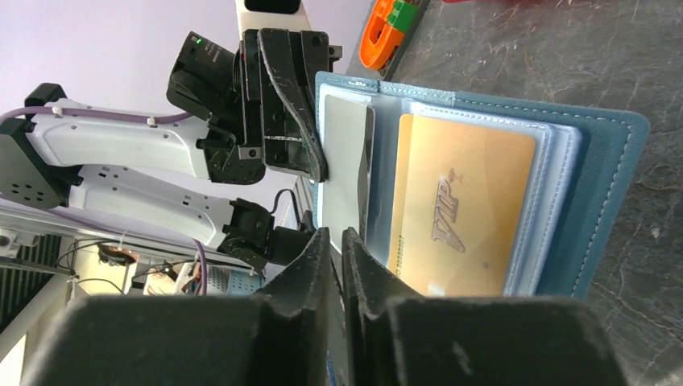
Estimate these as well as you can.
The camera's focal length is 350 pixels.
Operator: Is the gripper lined up with the tan-gold card seen at <463, 162> to within 3 centimetres?
Robot: no
Operator: What's the remaining forward stroke to the tan-gold card seen at <463, 162>?
Robot: 0.8 centimetres
